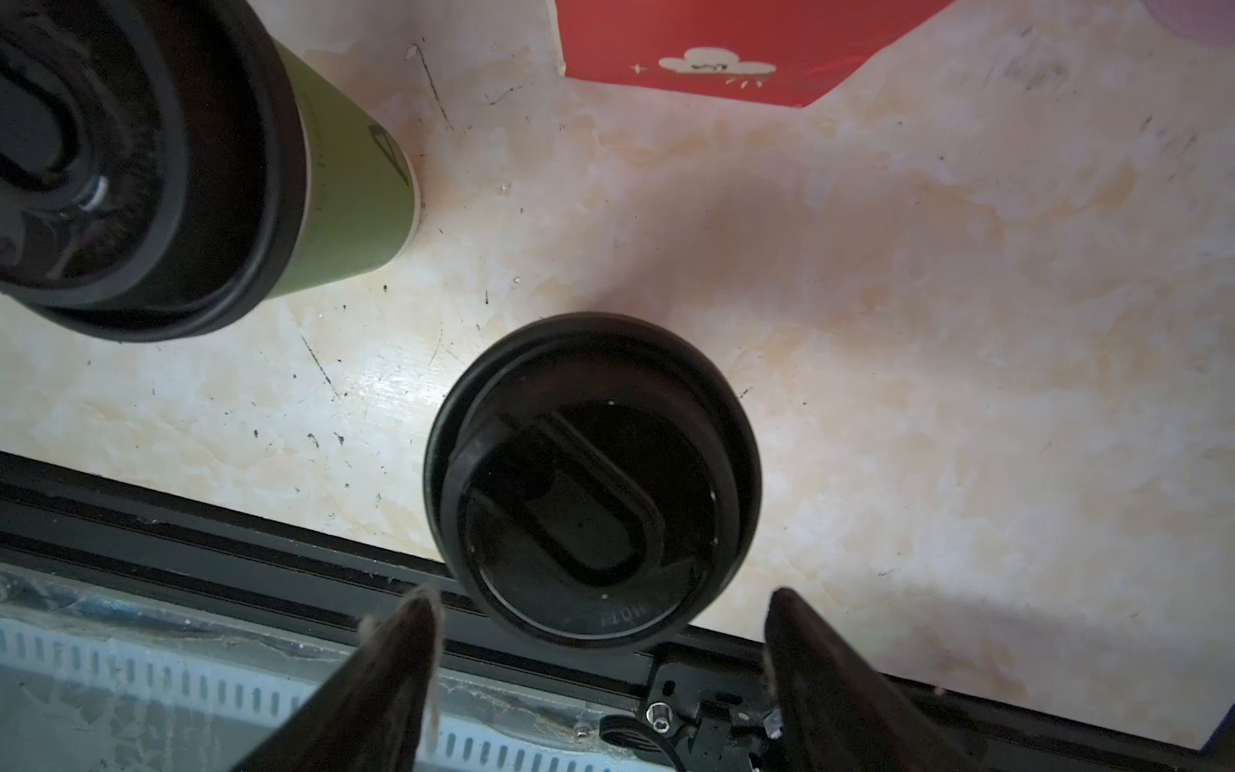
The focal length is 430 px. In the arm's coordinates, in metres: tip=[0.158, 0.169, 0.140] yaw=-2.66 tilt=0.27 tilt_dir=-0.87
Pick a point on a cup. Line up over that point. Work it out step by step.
Cup: at (592, 481)
Spot straight below the gripper: (597, 586)
Error right in the image ≈ -0.001 m
Error up in the image ≈ 0.026 m
Image right, in the arm's axes = (cos(yaw), sin(yaw)) = (cos(-2.66), sin(-2.66)) = (-0.886, -0.463)
Image up, in the arm's axes = (-sin(yaw), cos(yaw)) = (0.463, -0.886)
Move = error right × image right + error up × image up = -0.001 × (-0.886, -0.463) + 0.026 × (0.463, -0.886) = (0.013, -0.023) m
Goal = tip + move = (0.158, 0.169) + (0.013, -0.023) = (0.171, 0.146) m
Length of the move = √(0.013² + (-0.023)²) = 0.026 m
Already lined up (within 0.02 m)? 0.026 ≥ 0.02, so no
